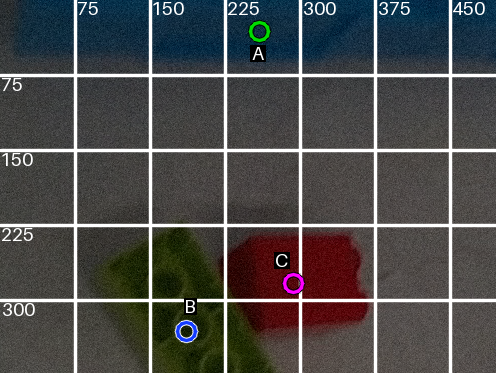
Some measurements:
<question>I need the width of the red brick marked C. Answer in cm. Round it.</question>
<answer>4</answer>
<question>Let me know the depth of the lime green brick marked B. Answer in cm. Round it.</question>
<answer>26</answer>
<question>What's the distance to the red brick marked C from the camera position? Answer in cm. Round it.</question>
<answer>26</answer>
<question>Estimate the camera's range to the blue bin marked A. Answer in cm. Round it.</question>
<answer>28</answer>
